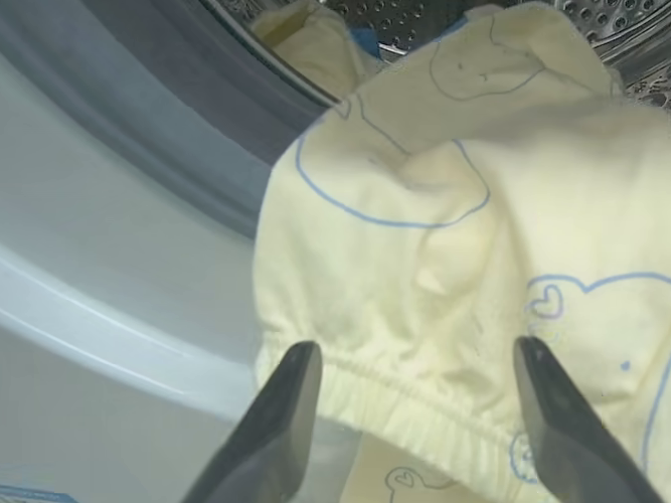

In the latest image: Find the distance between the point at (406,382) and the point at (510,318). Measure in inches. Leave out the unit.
1.3

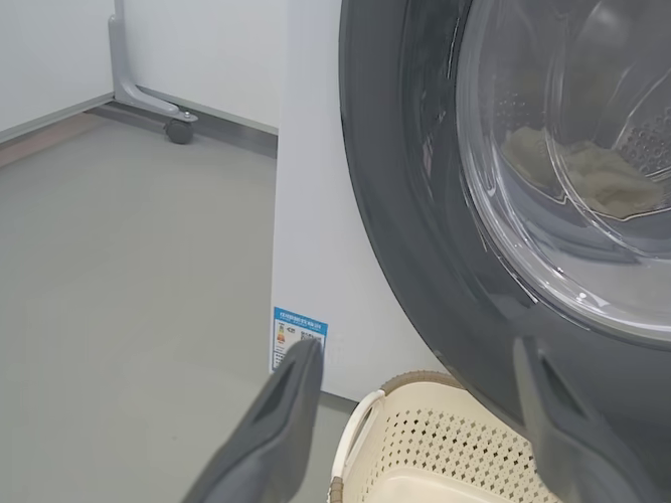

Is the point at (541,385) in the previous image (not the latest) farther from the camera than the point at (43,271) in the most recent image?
no

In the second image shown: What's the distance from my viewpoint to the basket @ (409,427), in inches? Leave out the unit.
19.3

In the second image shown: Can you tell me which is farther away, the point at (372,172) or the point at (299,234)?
point at (299,234)

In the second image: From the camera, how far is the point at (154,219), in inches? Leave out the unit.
32.4

